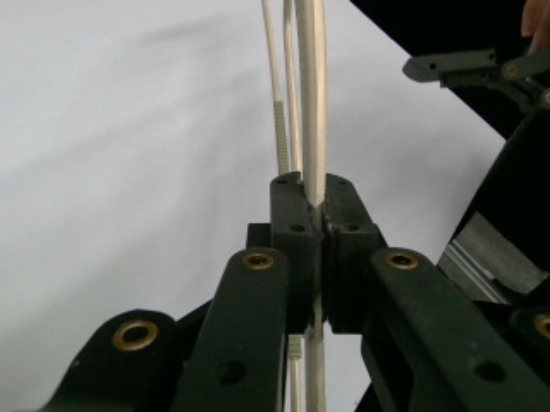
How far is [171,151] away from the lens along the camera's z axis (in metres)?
0.260

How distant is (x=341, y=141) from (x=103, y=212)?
211 mm

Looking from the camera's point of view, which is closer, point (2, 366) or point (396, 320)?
point (396, 320)

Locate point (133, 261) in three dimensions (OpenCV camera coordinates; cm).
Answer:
(-8.0, 3.2, 21.3)

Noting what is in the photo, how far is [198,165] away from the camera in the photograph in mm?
264

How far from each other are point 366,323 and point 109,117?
23.3 centimetres

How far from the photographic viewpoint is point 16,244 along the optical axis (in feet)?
0.634

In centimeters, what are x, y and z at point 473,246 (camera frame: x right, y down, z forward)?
(69.4, 14.1, 127.8)

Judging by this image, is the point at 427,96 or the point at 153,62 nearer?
the point at 153,62

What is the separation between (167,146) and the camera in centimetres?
26.1

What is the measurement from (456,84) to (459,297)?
0.159 meters

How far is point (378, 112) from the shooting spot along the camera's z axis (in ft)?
1.280

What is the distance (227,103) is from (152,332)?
26.6cm

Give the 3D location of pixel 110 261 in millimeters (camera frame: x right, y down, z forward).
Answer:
(-91, 31, 208)

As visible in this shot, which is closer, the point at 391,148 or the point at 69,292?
the point at 69,292

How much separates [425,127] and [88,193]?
0.351 m

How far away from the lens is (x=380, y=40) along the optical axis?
0.474 m

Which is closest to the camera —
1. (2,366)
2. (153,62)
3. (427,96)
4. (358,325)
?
(358,325)

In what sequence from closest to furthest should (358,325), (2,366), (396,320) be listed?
(396,320)
(358,325)
(2,366)

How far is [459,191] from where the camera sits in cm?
38.3

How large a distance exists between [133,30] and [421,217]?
295 mm

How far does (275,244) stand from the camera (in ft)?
0.280

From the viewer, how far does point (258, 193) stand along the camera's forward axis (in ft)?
0.899
